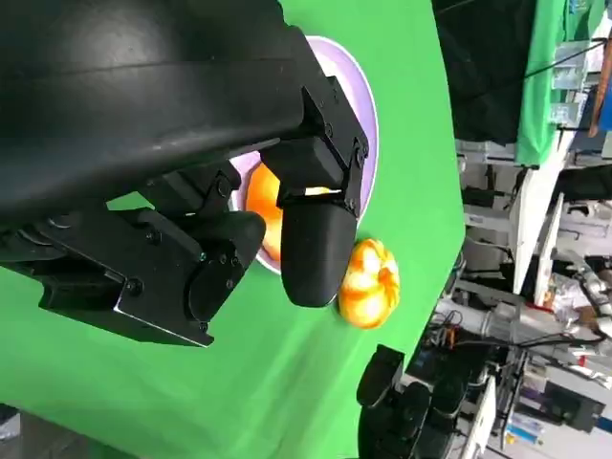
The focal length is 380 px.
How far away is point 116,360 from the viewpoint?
0.768 feet

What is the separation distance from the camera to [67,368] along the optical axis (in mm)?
212

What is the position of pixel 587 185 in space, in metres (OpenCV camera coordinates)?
(2.367, -0.395, 3.189)

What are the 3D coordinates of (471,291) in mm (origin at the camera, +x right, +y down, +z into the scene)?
(1452, 547, 3393)

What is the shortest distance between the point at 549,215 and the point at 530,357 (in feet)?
4.189

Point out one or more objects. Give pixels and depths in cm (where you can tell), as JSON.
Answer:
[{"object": "plate", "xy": [363, 115]}, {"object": "table bun", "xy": [368, 283], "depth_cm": 42.4}, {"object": "plated bread", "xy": [263, 205], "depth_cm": 30.0}]

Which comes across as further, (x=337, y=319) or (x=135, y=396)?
(x=337, y=319)

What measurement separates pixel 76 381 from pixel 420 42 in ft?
1.666

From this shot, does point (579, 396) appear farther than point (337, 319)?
Yes

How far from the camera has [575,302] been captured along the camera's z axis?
2.750 meters

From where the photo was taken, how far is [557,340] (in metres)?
2.635

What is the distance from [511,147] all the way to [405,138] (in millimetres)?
645

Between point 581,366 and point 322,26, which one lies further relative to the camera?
point 581,366

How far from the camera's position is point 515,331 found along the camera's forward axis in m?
2.807

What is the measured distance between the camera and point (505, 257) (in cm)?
373.9

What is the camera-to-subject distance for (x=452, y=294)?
3.475 m

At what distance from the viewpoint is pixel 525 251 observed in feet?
4.698

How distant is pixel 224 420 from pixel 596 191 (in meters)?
3.808
